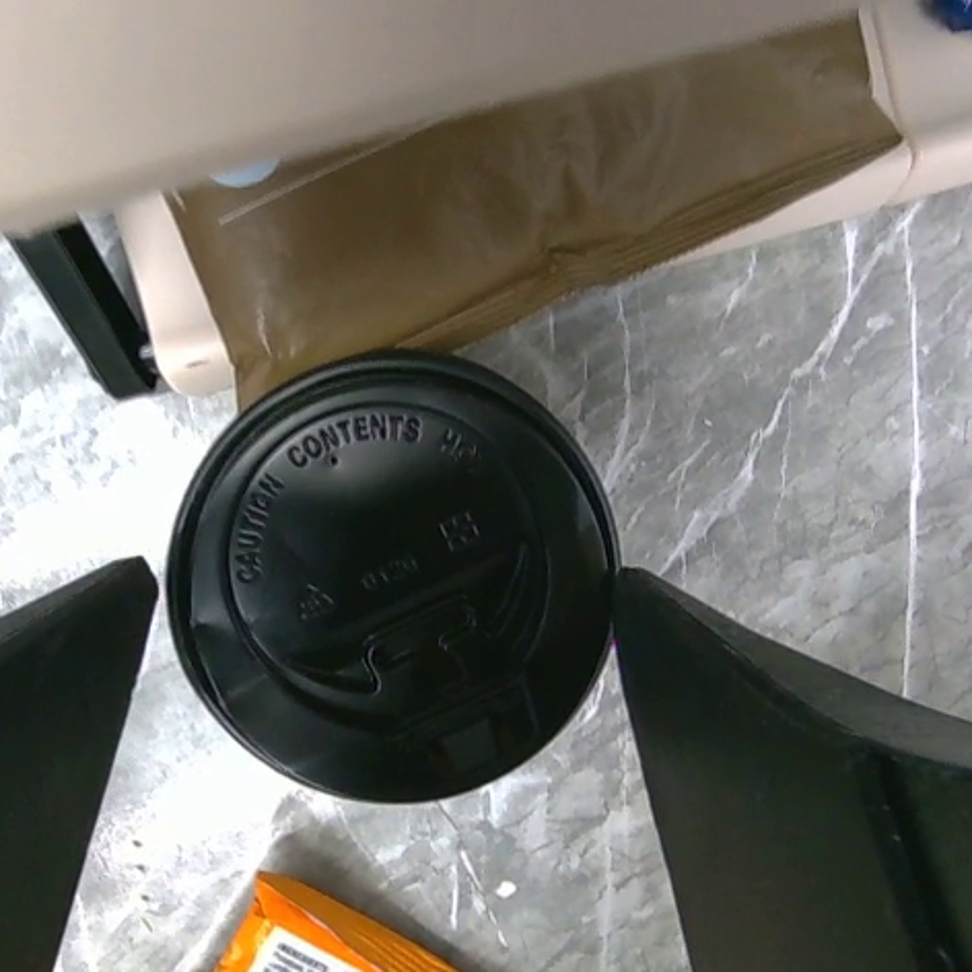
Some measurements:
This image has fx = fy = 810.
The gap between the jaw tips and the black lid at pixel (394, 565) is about 0.4 cm.
